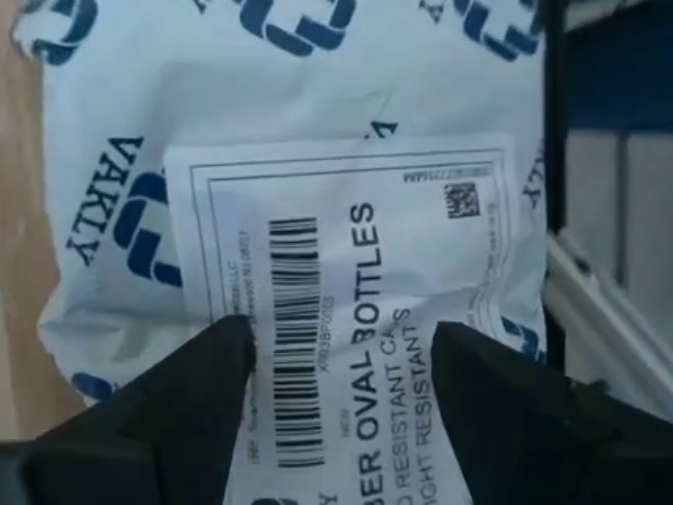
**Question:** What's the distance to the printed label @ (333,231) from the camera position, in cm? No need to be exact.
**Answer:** The camera sees the printed label @ (333,231) at a depth of 11 cm.

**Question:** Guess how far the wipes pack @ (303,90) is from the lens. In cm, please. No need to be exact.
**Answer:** The wipes pack @ (303,90) has a depth from the camera of 11 cm.

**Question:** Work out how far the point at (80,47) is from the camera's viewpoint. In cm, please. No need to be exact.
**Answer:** The distance from the camera to the point at (80,47) is 10 cm.

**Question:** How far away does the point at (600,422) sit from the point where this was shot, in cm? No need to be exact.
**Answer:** The camera is separated from the point at (600,422) by 7 cm.

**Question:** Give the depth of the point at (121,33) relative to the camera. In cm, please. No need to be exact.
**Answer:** From where the picture was taken, the point at (121,33) is about 10 cm away.

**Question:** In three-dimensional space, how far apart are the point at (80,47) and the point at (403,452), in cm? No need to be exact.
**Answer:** The distance from the point at (80,47) to the point at (403,452) is 12 cm.

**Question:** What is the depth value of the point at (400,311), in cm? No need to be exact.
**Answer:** In this image, the depth of the point at (400,311) is roughly 12 cm.

